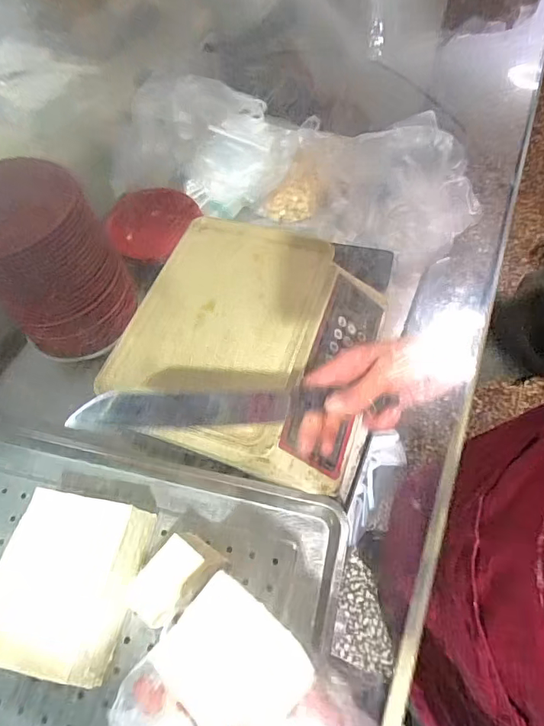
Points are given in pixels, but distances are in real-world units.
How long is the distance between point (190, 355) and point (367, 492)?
393 millimetres

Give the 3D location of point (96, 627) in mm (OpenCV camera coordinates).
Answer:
(-184, 277, 499)

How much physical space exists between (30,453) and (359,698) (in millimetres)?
509

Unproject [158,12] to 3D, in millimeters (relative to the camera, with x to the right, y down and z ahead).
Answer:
(-282, -872, 1090)

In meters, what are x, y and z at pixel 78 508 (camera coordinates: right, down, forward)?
(-0.223, 0.166, 0.539)

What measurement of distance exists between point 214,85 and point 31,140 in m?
0.491

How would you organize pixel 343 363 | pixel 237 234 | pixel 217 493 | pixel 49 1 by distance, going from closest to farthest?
pixel 343 363 < pixel 217 493 < pixel 237 234 < pixel 49 1

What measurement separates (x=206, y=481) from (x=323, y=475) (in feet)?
0.487

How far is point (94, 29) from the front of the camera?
3.561ft

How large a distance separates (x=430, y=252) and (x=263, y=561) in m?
0.536

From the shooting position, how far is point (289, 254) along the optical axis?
649 mm

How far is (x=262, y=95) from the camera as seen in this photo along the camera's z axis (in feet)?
3.918

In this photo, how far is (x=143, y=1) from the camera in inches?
41.00

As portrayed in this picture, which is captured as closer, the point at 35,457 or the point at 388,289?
the point at 35,457

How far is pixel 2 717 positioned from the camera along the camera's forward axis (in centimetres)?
51.0

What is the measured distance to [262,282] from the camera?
2.075 ft

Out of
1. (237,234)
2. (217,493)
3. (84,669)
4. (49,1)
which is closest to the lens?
(84,669)

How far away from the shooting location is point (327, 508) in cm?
56.4

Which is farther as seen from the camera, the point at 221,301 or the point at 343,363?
the point at 221,301

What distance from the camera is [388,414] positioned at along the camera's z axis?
43.6 cm

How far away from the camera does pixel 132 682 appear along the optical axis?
14.86 inches

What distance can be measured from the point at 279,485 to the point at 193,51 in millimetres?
1255

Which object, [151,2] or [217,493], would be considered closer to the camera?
[217,493]
